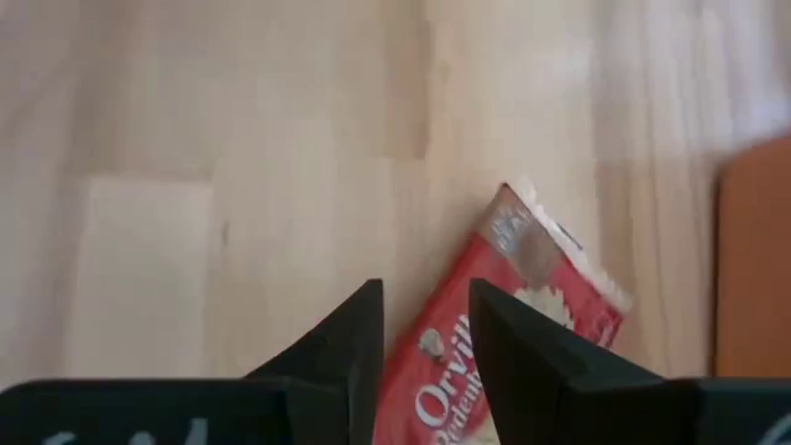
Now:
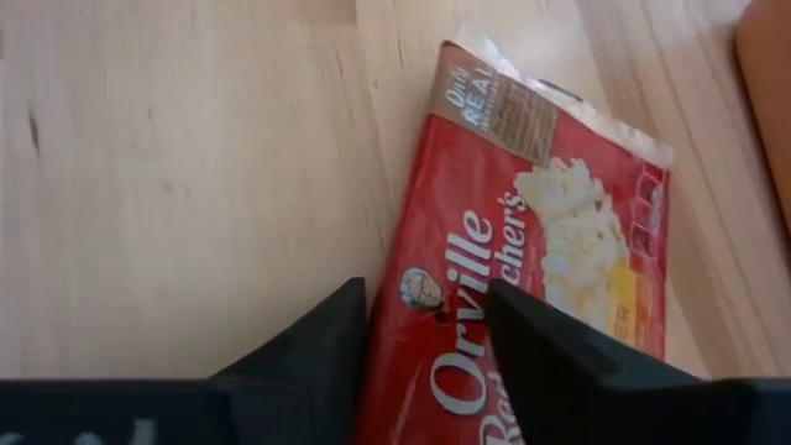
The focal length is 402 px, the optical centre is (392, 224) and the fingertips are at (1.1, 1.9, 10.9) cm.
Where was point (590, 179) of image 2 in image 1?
[563, 307]
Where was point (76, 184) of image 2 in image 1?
[245, 269]
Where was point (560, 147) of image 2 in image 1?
[552, 279]
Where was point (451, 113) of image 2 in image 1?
[491, 237]
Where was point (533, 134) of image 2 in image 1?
[537, 264]
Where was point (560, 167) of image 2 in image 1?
[547, 293]
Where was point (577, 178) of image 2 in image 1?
[555, 303]
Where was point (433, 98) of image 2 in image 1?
[480, 222]
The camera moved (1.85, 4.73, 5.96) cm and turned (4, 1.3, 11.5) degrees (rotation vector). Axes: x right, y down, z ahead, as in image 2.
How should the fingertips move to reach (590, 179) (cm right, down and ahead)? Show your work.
Same point in image 1: (563, 307)
Lens distortion: small
Without the rotation = (563, 307) rotated by (-4, -1.3, -11.5) degrees = (571, 300)
Shift in y = 300 − 179 = 121 px
Pixels from centre = 300 − 224 = 76 px
Depth = (focal length × move down − pixels from centre × move ahead) ÷ shift = (402 × 4.73 − 76 × 5.96) ÷ 121 = (1901.46 − 452.96) ÷ 121 = 1448.5 ÷ 121 = 12.0 cm
Right of the camera = (x − centre x) × depth ÷ focal length = (590 − 392) × 12.0 ÷ 402 = 5.9 cm
Down from the camera = (y − centre y) × depth ÷ focal length = (179 − 224) × 12.0 ÷ 402 = -1.3 cm
Offset = (right, down, depth) − fingertips = (5.9, -1.3, 12.0) − (1.1, 1.9, 10.9) = (4.8, -3.2, 1.1) cm
Would the fingertips close on that exact spot? no
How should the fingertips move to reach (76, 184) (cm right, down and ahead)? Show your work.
Same point in image 1: (245, 269)
Lens distortion: small
Without the rotation = (245, 269) rotated by (-4, -1.3, -11.5) degrees = (248, 328)
Shift in x = 248 − 76 = 172 px
Pixels from centre = 248 − 392 = -144 px
Depth = (focal length × move right − pixels from centre × move ahead) ÷ shift = (402 × 1.85 − (-144) × 5.96) ÷ 172 = (743.7 − (-858.24)) ÷ 172 = 1601.94 ÷ 172 = 9.3 cm
Right of the camera = (x − centre x) × depth ÷ focal length = (76 − 392) × 9.3 ÷ 402 = -7.3 cm
Down from the camera = (y − centre y) × depth ÷ focal length = (184 − 224) × 9.3 ÷ 402 = -0.9 cm
Offset = (right, down, depth) − fingertips = (-7.3, -0.9, 9.3) − (1.1, 1.9, 10.9) = (-8.4, -2.8, -1.6) cm
Would the fingertips close on that exact spot? no
